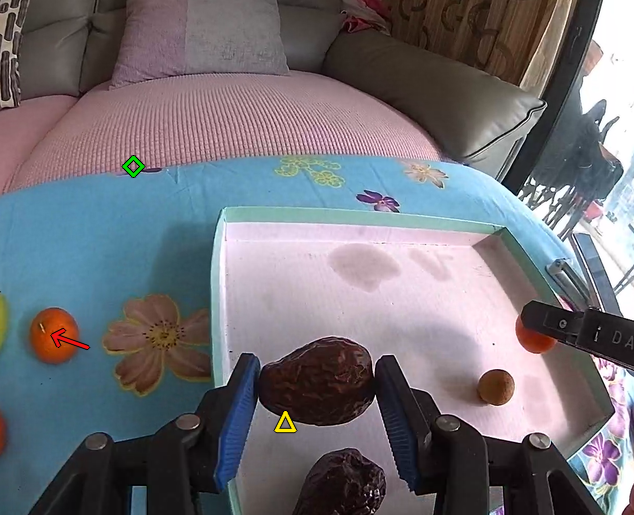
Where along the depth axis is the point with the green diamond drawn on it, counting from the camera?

12.8 in

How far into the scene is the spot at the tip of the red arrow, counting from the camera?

5.2 in

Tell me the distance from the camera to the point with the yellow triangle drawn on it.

6.0 in

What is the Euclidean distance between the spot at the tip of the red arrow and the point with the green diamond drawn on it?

10.1 in

